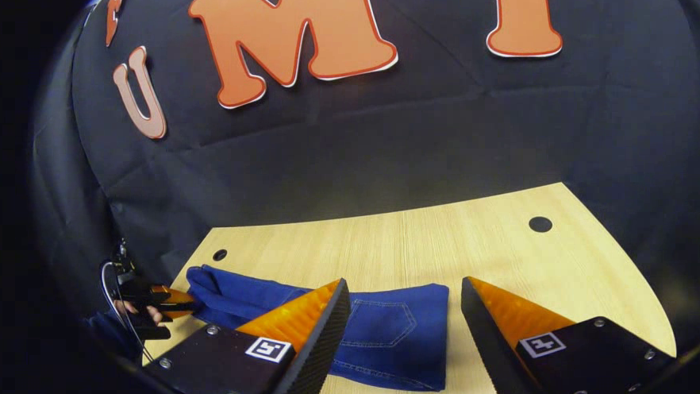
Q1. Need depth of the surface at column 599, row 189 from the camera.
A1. 43.2 centimeters

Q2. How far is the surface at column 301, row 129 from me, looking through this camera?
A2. 49.7 centimeters

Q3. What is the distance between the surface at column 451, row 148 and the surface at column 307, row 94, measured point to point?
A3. 31.5 centimeters

